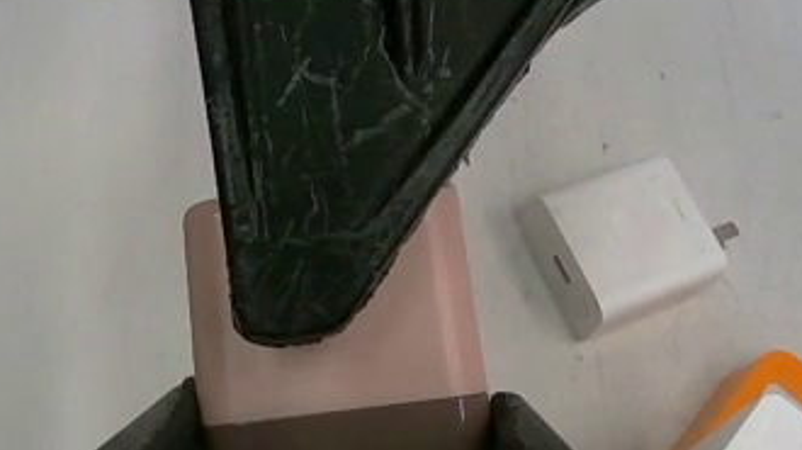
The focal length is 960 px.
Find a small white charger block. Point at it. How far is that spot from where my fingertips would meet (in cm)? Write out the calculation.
Where the fingertips would meet: pixel (349, 414), depth ≈ 14.9 cm
Small white charger block: pixel (633, 251), depth ≈ 34.8 cm
Ahead = object depth - fingertip depth = 34.8 - 14.9 = 19.9 cm
Right of the fingertips ≈ 9.5 cm
Down from the fingertips ≈ -3.7 cm
Straight-line distance = sqrt(ahead^2 + right^2 + down^2) = sqrt(19.9^2 + 9.5^2 + (-3.7)^2) = 22.4 cm
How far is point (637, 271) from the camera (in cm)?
34.5
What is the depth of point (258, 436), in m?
0.130
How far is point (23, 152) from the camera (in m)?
0.370
